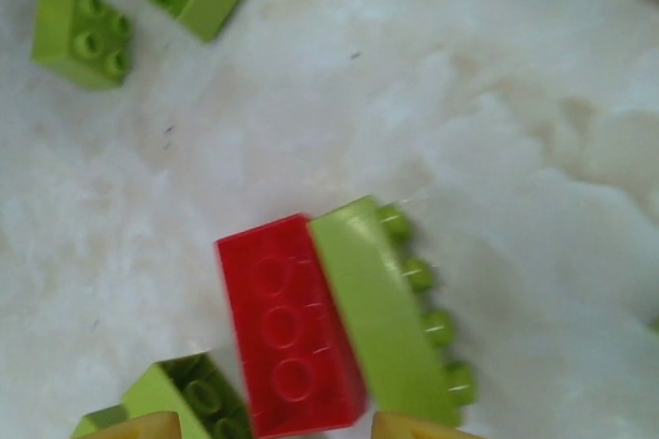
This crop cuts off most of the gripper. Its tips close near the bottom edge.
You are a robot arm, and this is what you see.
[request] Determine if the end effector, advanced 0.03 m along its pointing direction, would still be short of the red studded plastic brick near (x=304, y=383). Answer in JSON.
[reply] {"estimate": true}
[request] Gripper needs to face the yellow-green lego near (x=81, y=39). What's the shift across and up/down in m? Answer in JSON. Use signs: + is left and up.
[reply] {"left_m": 0.073, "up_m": 0.065}
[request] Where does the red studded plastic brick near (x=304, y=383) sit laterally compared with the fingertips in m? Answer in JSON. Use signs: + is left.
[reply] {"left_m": -0.009}
